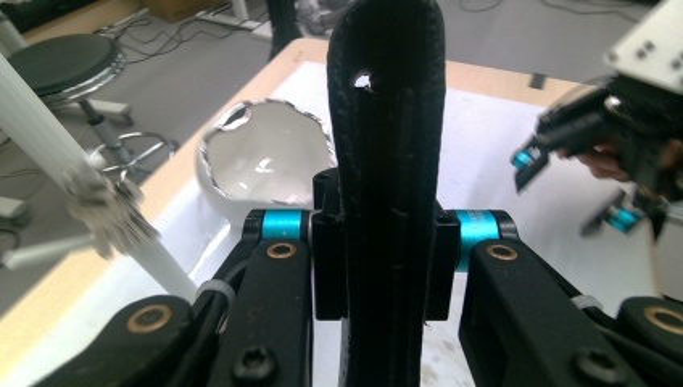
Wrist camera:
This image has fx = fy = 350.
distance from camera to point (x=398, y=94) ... 6.5 cm.
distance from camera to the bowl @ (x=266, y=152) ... 39.3 cm.
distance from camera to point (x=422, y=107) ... 6.6 cm.
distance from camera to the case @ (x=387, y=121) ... 6.7 cm.
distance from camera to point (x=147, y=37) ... 207.4 cm.
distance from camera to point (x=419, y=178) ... 7.0 cm.
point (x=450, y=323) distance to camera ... 31.1 cm.
